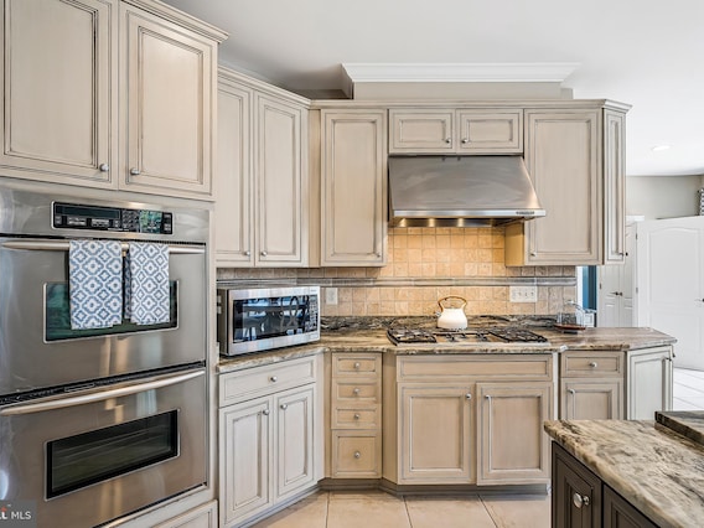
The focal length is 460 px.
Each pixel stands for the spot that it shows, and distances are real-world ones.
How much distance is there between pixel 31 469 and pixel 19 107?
1.22m

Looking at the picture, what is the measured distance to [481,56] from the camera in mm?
2964

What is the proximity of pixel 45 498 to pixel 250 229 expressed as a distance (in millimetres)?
1551

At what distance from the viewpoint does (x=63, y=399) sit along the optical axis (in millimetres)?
1609

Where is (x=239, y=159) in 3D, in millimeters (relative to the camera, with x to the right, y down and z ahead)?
(-638, -595, 2610)

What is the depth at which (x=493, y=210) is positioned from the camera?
2811mm

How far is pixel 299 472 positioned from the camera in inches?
101

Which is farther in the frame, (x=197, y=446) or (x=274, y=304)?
(x=274, y=304)

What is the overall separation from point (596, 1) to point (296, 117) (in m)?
1.73

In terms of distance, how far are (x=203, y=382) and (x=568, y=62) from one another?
2.96 m

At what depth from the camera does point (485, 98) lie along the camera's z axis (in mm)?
3145

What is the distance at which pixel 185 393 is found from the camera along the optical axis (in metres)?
2.00

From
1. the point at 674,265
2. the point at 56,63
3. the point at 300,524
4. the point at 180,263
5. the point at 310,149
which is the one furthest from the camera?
the point at 674,265

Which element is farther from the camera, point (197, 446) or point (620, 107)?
point (620, 107)

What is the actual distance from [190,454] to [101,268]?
3.02 ft

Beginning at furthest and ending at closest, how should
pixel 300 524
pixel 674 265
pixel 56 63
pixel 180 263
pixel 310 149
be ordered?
1. pixel 674 265
2. pixel 310 149
3. pixel 300 524
4. pixel 180 263
5. pixel 56 63

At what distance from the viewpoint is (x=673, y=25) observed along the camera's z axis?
259cm

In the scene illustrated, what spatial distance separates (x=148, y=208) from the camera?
1.86 metres

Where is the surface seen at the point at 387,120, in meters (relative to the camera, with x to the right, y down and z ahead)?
(0.23, -0.94, 3.02)

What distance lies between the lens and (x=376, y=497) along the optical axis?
8.79 ft

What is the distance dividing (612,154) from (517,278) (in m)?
1.03

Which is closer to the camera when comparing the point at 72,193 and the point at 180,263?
the point at 72,193

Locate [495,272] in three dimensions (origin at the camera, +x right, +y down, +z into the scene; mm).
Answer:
(1044, 59, 3377)
